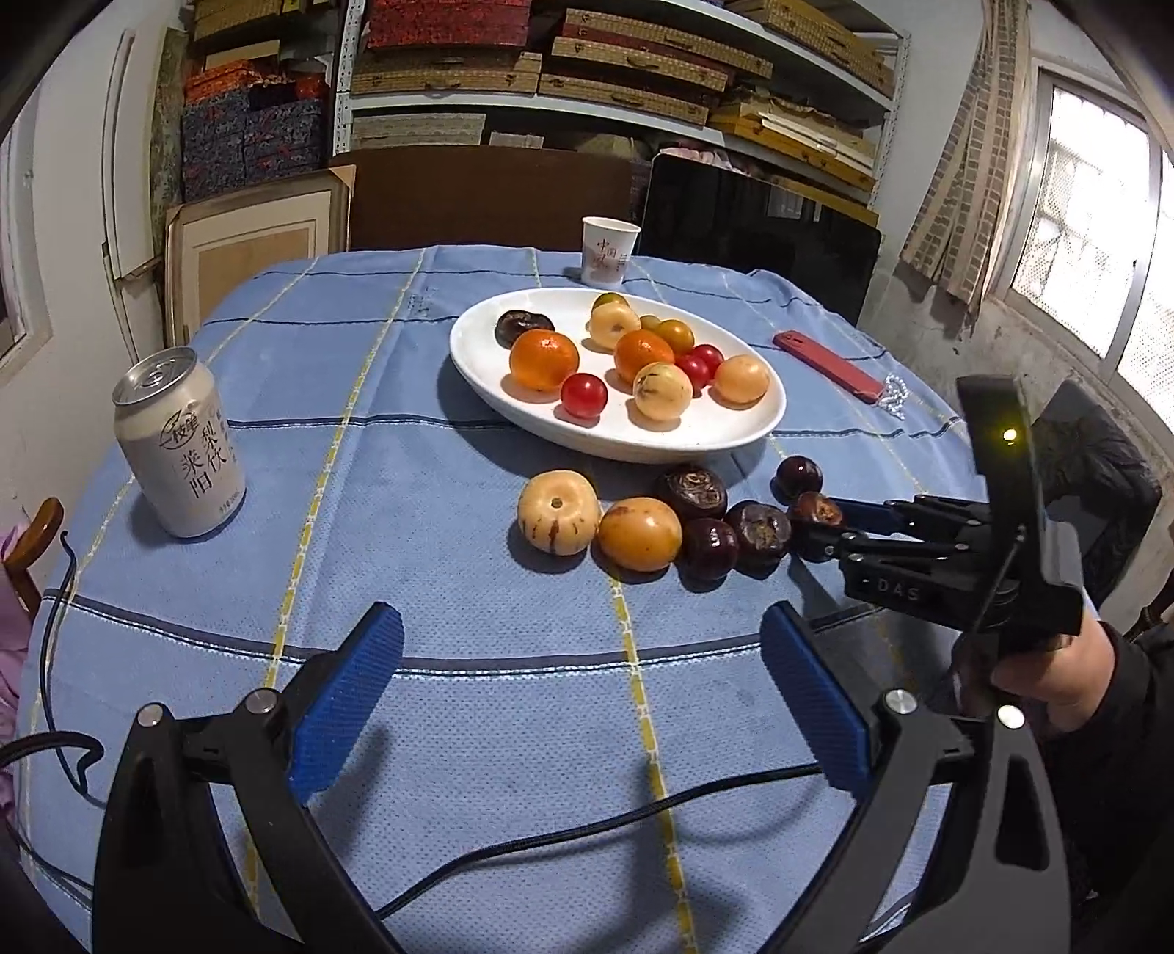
Pulling a blind down over this picture from the top, which disappears first: the paper cup or the dark brown fruit seen at (695, 492)? -> the paper cup
With two side-by-side cameras at this spot, which would have the smaller pixel offset between views: the paper cup or the large orange fruit seen at (544, 359)? -> the paper cup
